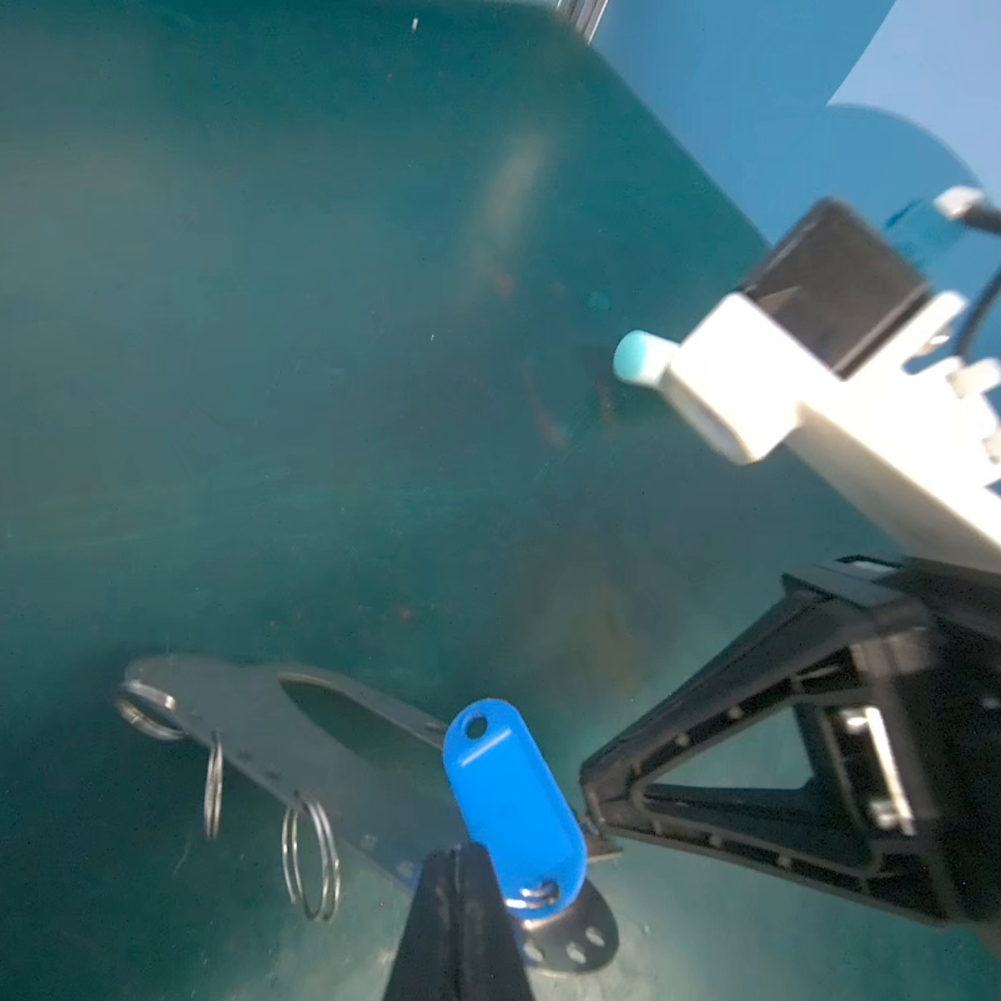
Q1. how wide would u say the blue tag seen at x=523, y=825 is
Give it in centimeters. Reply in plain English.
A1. A gripper closing on the blue tag seen at x=523, y=825 needs an opening of about 2.1 cm.

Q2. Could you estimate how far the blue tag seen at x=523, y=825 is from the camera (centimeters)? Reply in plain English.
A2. The distance between the lens and the blue tag seen at x=523, y=825 is 11.7 cm.

